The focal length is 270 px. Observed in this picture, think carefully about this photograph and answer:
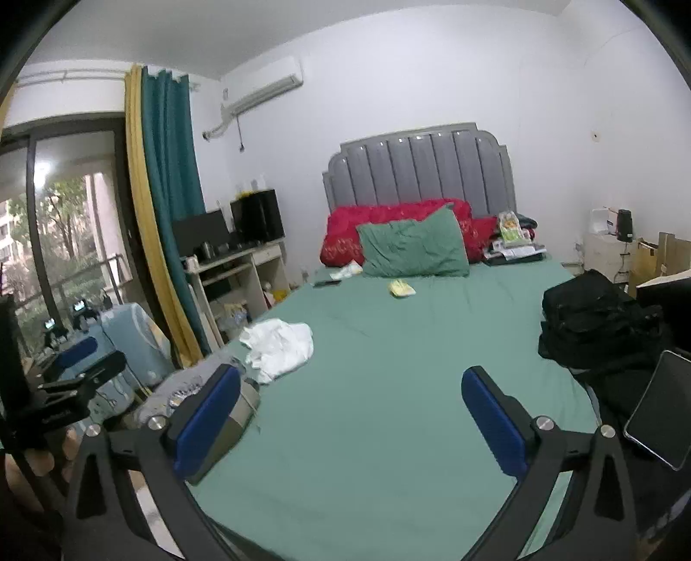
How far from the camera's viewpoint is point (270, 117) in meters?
2.06

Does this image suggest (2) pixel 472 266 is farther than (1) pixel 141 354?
Yes

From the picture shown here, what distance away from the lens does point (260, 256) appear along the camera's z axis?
2139mm

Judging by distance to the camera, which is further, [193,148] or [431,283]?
[193,148]

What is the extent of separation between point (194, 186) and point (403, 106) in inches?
75.71

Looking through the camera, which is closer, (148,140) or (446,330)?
(446,330)

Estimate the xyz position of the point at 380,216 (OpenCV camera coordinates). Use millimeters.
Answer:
(219, -494, 1759)

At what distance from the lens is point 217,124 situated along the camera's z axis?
7.388ft

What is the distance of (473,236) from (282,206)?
1728 millimetres

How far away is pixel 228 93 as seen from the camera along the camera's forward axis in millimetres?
2073

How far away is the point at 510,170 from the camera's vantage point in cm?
154.3

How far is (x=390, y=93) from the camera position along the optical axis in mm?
1659

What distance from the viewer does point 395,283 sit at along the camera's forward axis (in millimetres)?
1334

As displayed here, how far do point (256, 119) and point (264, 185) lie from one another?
0.76m

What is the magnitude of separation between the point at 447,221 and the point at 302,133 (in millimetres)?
1565

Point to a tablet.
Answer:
[661, 410]

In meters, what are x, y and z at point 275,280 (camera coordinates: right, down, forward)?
(-0.686, -0.075, 2.435)

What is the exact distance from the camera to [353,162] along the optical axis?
6.395 ft
